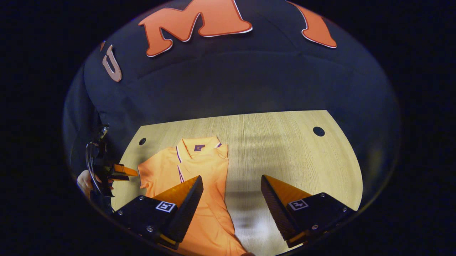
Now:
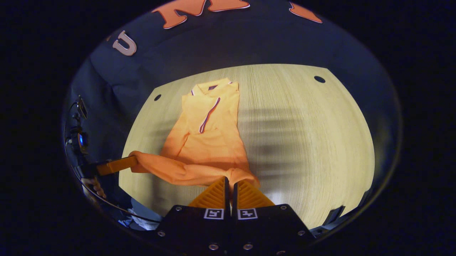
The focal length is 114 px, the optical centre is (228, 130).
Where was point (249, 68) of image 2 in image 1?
[241, 118]
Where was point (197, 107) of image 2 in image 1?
[181, 173]
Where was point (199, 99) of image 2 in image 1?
[184, 162]
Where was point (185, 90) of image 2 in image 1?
[170, 140]
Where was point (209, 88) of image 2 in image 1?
[195, 148]
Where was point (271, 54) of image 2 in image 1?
[268, 101]
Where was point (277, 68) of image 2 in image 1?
[273, 120]
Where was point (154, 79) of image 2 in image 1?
[140, 116]
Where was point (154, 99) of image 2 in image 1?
[139, 143]
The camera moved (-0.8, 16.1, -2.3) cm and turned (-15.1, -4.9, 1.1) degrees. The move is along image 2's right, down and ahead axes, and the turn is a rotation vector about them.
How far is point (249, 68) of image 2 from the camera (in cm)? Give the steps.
Same point in image 1: (241, 118)
Lens distortion: too large to triangulate
Depth: about 47.2 cm
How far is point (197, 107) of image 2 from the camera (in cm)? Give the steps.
Same point in image 1: (181, 173)
Lens distortion: too large to triangulate
Depth: about 39.0 cm
